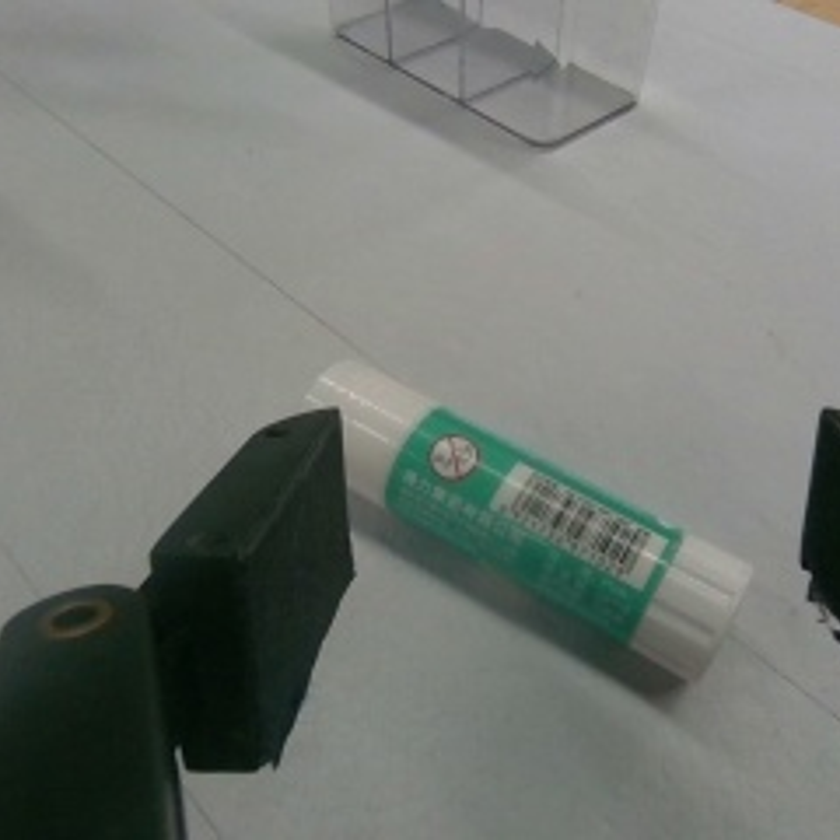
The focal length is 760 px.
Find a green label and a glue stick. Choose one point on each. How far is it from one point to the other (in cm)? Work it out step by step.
Green label: pixel (586, 551), depth ≈ 14.2 cm
Glue stick: pixel (642, 579), depth ≈ 13.9 cm
Gap across the image ≈ 1.1 cm
Depth gap = 14.2 - 13.9 = 0.3 cm
Distance = √(gap across the image² + depth gap²) = √(1.1² + 0.3²) = 1.1 cm
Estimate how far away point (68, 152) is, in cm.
25.6
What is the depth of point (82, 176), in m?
0.248
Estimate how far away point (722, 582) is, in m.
0.138
